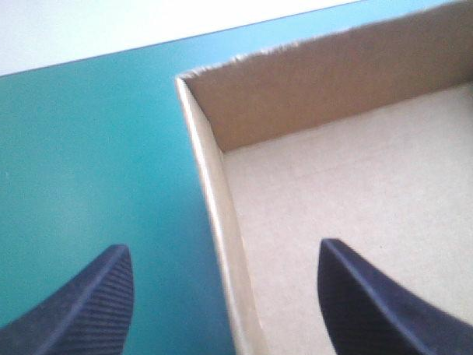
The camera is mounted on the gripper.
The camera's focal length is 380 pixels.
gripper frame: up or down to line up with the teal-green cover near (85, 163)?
Down.
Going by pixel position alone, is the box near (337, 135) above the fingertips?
Yes.
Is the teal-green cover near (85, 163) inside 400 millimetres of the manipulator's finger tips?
Yes.
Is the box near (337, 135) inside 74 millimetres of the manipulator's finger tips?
No.
